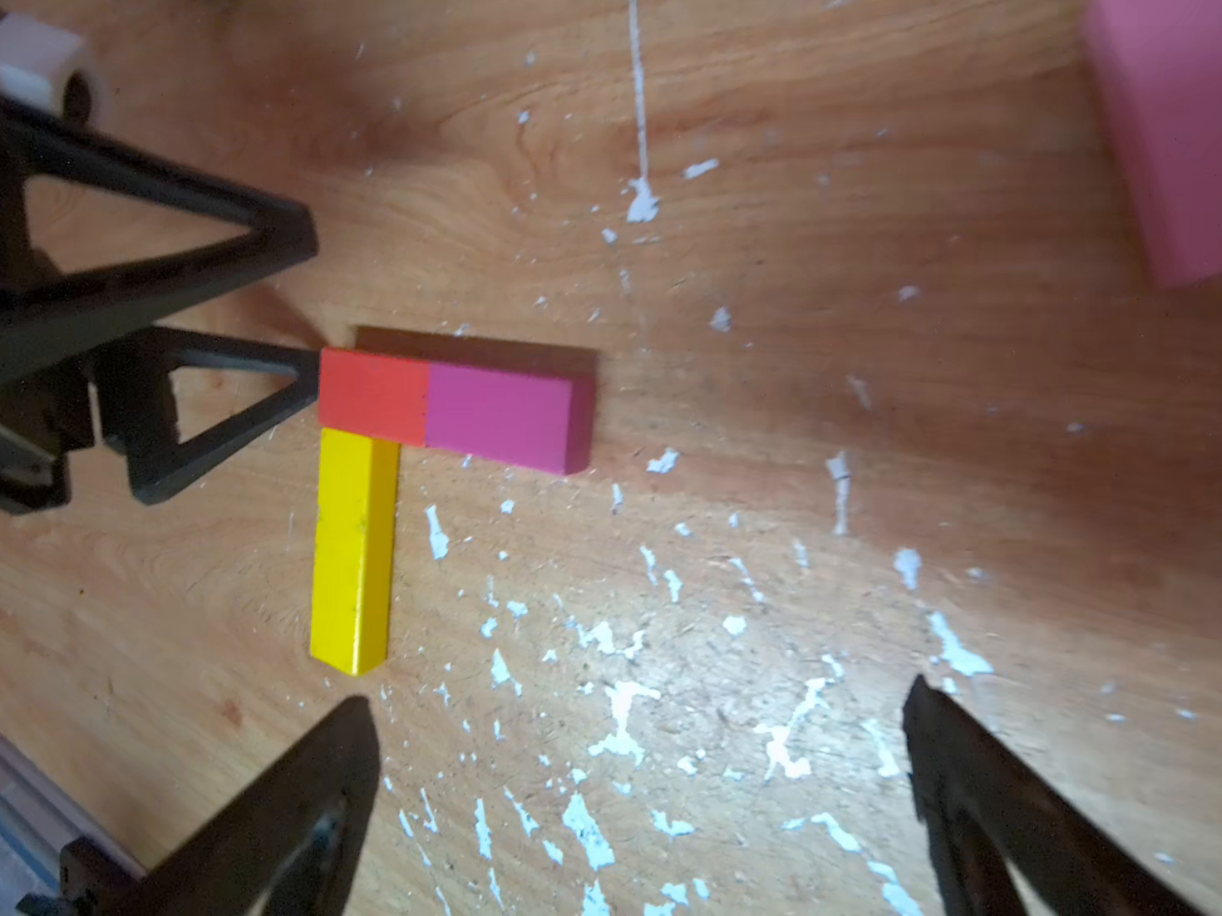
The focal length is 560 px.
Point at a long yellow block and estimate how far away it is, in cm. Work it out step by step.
Pixel: (357, 488)
Endpoints: (346, 673), (361, 435)
Apparent size = √((361 - 346)² + (673 - 435)²) = 238 px
Physical size ≈ 9.0 cm
Depth = focal length · physical size / apparent size = 560 · 9.0 / 238 = 21.2 cm
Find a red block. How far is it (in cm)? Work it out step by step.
Pixel: (373, 387)
Endpoints: (368, 436), (381, 355)
Apparent size = √((381 - 368)² + (436 - 355)²) = 82 px
Physical size ≈ 3.0 cm
Depth = focal length · physical size / apparent size = 560 · 3.0 / 82 = 20.5 cm
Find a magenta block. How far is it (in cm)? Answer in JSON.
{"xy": [518, 419], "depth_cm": 18.4}
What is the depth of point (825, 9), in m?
0.155
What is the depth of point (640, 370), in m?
0.182
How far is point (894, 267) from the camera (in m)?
0.149
